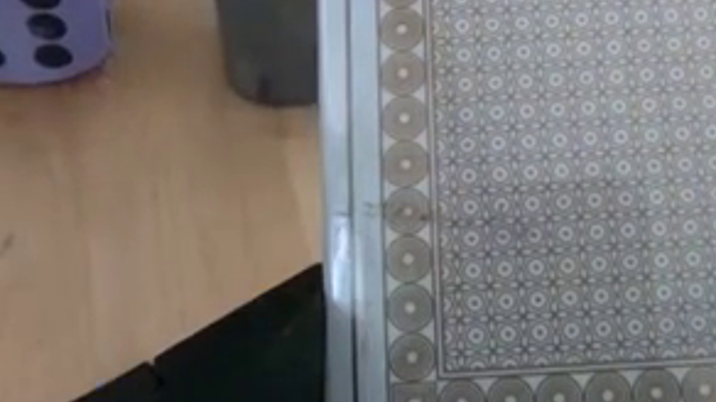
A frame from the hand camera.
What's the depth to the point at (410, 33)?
0.102 m

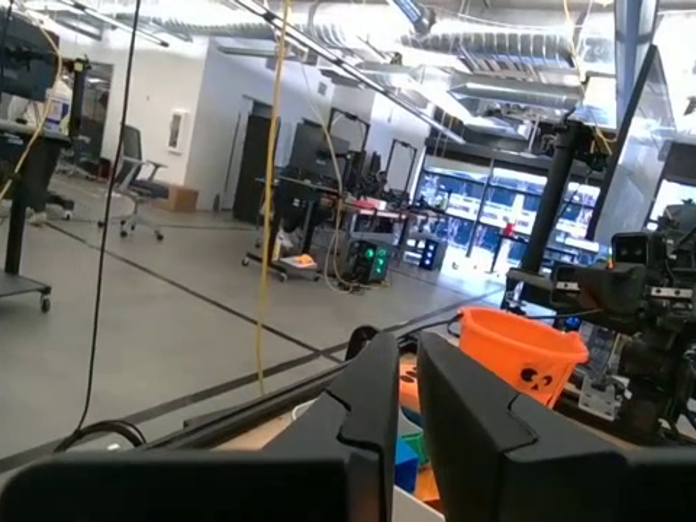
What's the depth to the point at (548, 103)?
4.451 m

